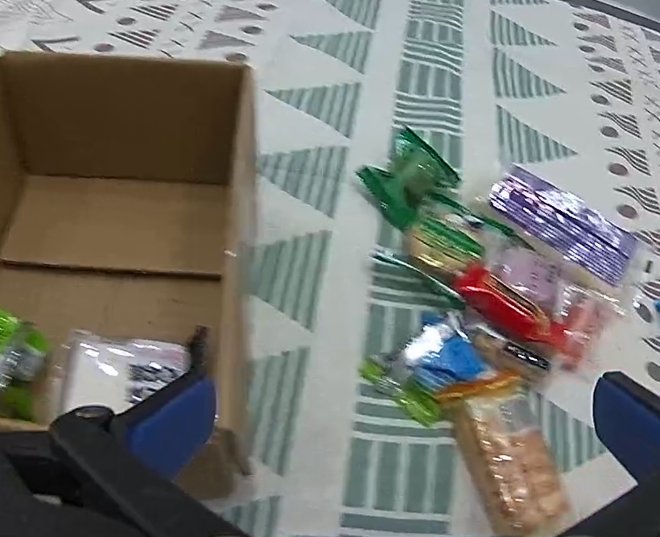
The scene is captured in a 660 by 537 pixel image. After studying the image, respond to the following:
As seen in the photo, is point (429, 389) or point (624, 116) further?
point (624, 116)

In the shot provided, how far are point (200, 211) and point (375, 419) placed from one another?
0.16 metres

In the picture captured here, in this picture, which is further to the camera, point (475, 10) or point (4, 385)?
point (475, 10)

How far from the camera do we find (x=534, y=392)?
32.3 cm

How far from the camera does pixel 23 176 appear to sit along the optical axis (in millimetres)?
344

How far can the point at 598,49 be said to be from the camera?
551 millimetres

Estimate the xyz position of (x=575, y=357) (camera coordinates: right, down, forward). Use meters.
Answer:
(0.142, 0.054, 0.327)

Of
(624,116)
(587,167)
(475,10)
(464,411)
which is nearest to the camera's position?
(464,411)

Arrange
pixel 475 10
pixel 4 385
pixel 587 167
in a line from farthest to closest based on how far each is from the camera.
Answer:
pixel 475 10, pixel 587 167, pixel 4 385

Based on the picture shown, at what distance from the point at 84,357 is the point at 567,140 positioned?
0.40 metres

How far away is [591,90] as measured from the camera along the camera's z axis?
0.50m

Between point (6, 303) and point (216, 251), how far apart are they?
0.418ft

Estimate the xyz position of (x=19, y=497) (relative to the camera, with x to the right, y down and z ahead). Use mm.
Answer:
(-42, 31, 68)

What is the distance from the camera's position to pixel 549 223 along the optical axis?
376 millimetres

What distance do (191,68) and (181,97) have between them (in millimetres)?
21

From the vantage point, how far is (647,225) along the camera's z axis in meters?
0.42

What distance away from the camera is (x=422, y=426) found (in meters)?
0.30

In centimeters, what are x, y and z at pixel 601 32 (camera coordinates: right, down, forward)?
(29.5, -26.0, 57.3)

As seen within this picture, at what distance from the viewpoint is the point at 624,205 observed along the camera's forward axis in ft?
1.39

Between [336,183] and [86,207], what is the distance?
165 mm

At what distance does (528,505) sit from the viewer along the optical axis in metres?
0.26

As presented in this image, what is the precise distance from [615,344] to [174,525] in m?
0.34

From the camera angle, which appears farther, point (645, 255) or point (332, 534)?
point (645, 255)
